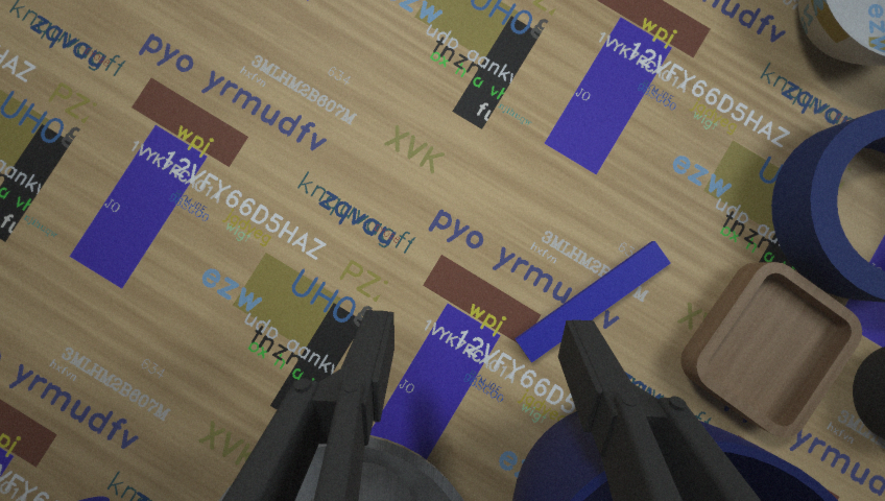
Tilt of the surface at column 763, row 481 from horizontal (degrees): 82
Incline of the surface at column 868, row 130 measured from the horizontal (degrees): 0
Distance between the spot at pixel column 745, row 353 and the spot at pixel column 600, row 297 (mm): 86
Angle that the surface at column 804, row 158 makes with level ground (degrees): 89
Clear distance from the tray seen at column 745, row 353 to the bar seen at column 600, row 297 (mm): 36
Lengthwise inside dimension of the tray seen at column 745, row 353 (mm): 68
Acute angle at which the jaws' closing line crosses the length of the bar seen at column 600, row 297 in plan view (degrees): 38
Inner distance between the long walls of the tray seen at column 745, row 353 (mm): 56
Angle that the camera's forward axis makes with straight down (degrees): 2
